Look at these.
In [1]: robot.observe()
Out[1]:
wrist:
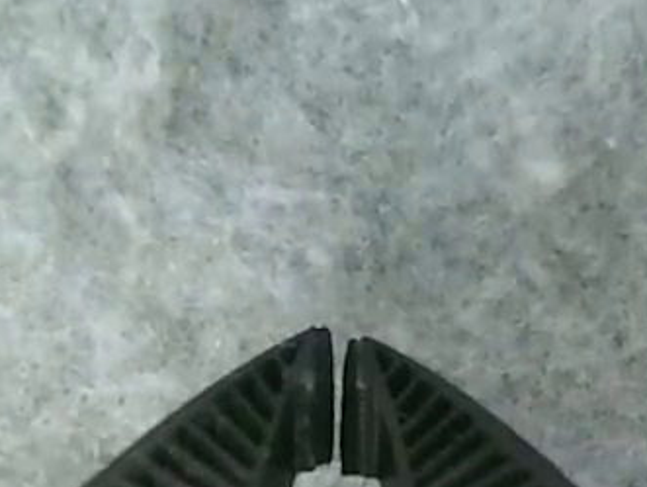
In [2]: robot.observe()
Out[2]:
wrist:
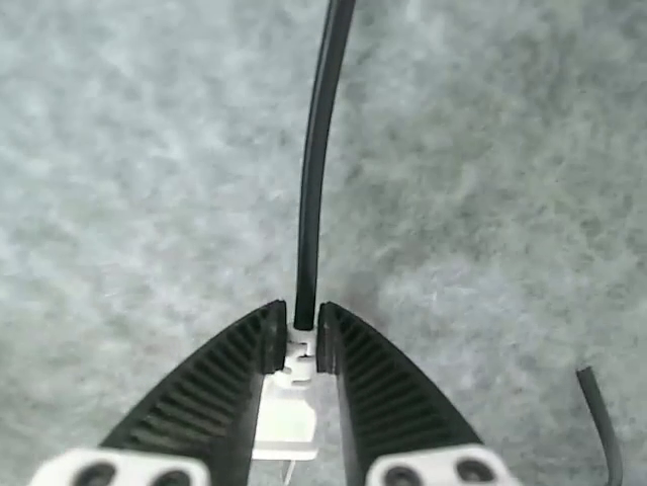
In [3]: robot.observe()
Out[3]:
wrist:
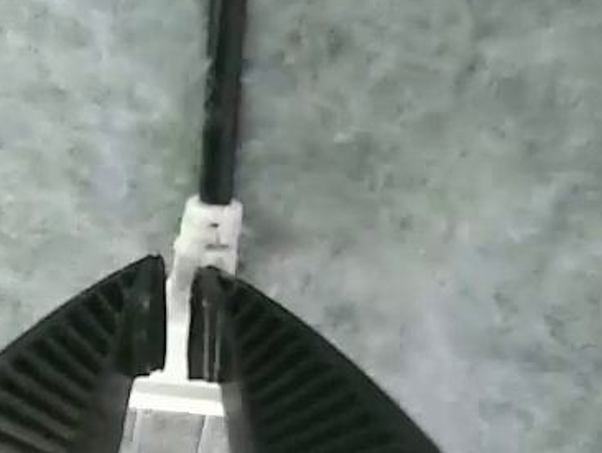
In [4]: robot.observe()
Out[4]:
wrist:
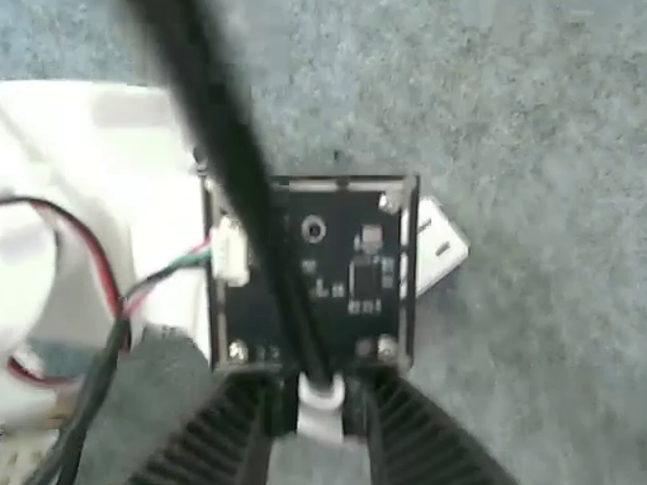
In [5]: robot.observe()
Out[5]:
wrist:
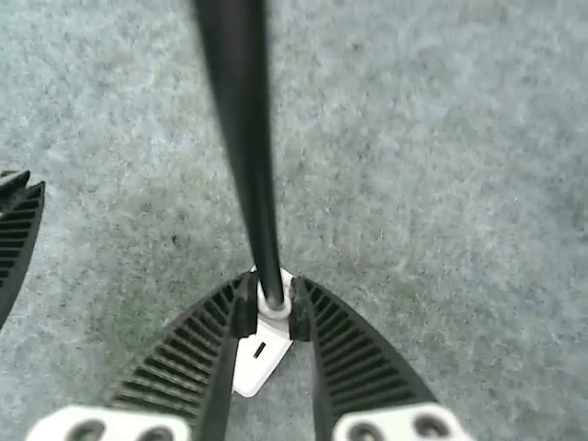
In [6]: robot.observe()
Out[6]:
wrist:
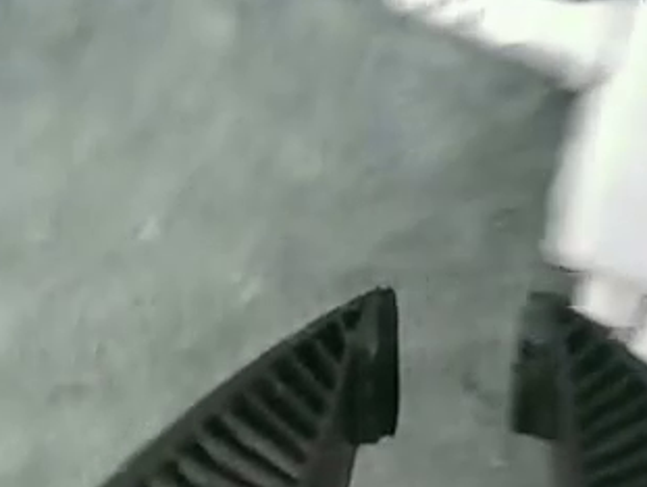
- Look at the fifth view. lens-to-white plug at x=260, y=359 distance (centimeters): 15.9
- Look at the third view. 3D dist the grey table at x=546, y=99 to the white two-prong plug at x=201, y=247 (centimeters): 5.9
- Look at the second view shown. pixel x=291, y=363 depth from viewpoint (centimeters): 12.8
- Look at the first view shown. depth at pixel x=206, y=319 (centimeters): 13.1
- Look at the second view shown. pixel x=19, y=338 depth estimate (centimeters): 15.9
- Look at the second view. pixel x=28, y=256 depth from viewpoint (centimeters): 14.1
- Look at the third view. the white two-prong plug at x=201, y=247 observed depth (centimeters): 12.1
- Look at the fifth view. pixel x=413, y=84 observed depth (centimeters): 19.3
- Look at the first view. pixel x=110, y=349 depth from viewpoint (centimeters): 13.3
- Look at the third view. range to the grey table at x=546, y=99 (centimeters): 11.7
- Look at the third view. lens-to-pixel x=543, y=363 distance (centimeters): 14.6
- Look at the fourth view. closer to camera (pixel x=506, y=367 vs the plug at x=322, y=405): plug at x=322, y=405
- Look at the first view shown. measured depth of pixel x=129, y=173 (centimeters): 12.8
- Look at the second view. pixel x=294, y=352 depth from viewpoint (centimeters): 12.8
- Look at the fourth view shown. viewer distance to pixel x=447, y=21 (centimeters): 25.8
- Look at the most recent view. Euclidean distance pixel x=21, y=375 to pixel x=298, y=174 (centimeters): 6.2
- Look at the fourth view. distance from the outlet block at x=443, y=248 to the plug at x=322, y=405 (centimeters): 12.6
